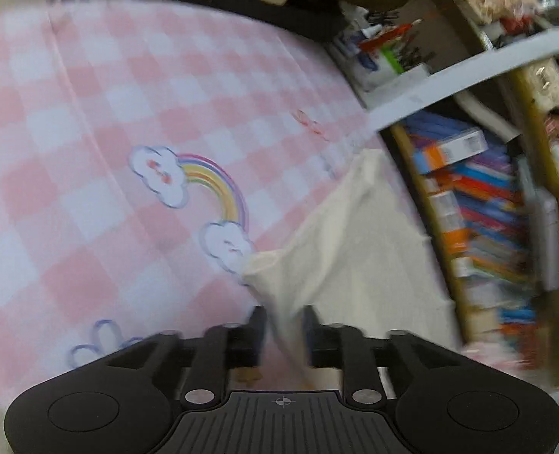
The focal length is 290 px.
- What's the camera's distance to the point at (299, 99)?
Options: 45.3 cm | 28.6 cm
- 28.6 cm
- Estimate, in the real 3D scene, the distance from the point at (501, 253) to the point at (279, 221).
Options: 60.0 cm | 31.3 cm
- 60.0 cm
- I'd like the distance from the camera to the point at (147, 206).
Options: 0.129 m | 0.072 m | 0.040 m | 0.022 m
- 0.129 m
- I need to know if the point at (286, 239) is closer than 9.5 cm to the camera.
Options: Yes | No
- No
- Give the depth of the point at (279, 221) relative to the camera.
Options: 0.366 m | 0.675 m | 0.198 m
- 0.198 m
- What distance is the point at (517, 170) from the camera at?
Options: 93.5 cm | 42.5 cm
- 42.5 cm
